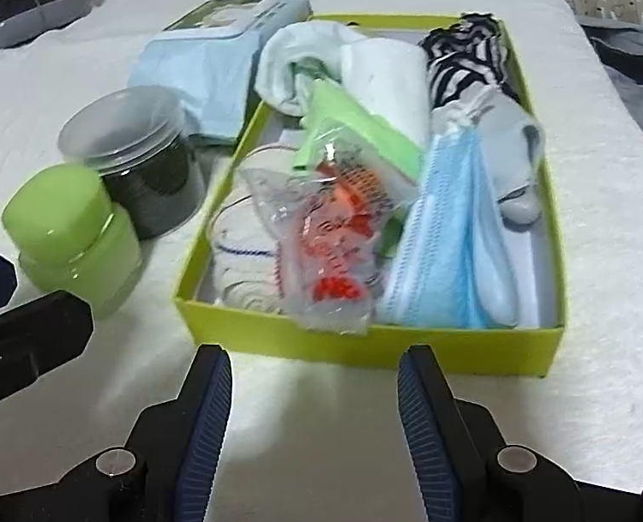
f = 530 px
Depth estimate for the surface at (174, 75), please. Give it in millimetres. About 291 mm.
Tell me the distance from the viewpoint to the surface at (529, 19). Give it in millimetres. About 435 mm.
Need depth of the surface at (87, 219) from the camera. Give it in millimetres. About 212 mm.
